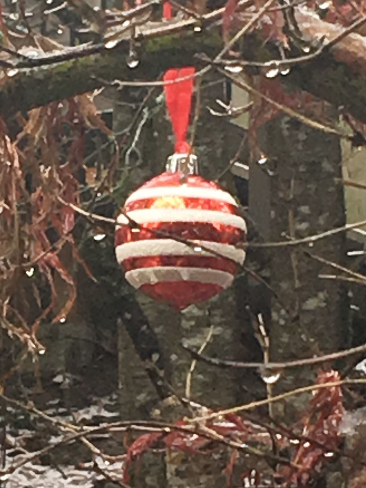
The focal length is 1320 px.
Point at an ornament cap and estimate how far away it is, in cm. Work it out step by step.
Position in the image: (182, 163)
Edges: (166, 162), (198, 165)
Size in pixels = √((198 − 166)² + (165 − 162)²) = 32 px
Real size ≈ 1.8 cm
Distance = focal length × real size / size in pixels = 1320 × 1.8 / 32 = 74.2 cm
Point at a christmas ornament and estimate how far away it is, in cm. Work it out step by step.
Position in the image: (181, 219)
Edges: (169, 4), (181, 307)
Size in pixels = √((181 − 169)² + (307 − 4)²) = 303 px
Real size ≈ 16.5 cm
Distance = focal length × real size / size in pixels = 1320 × 16.5 / 303 = 71.9 cm
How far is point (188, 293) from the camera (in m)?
0.734
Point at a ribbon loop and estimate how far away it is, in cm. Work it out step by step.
Position in the image: (179, 102)
Edges: (177, 68), (180, 153)
Size in pixels = √((180 − 177)² + (153 − 68)²) = 85 px
Real size ≈ 4.7 cm
Distance = focal length × real size / size in pixels = 1320 × 4.7 / 85 = 73.0 cm
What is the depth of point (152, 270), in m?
0.719
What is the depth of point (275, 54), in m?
0.635
